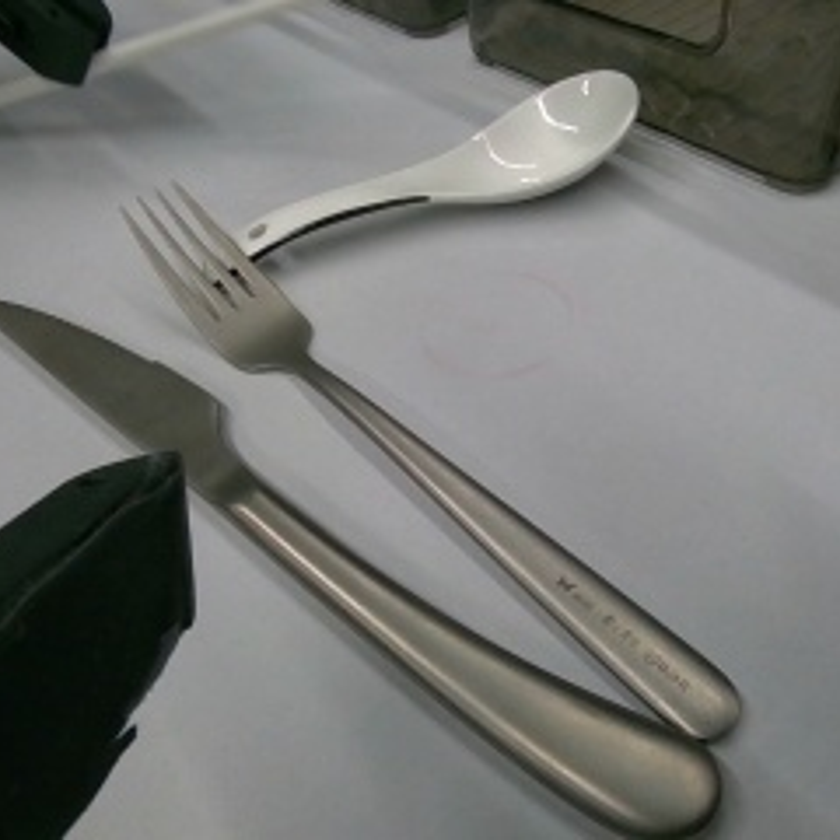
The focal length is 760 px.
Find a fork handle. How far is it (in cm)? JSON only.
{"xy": [649, 656], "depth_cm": 13.3}
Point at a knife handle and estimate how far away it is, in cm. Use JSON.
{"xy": [631, 771], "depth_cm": 12.3}
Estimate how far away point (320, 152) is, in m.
0.257
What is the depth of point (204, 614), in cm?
15.2
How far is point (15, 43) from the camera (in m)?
0.242
